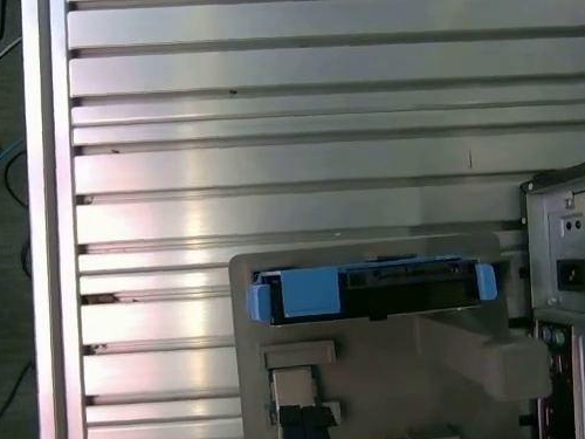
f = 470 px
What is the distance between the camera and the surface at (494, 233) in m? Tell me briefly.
It's about 0.384 m away.
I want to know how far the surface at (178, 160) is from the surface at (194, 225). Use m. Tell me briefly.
I'd say 0.054 m.
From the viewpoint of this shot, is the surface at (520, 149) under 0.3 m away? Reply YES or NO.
NO.
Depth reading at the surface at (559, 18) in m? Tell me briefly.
That's 0.409 m.
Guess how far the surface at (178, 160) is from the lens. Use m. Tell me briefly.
Roughly 0.376 m.
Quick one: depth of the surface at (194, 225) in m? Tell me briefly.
It's about 0.371 m away.
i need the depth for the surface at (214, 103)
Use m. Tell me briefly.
Its depth is about 0.383 m.
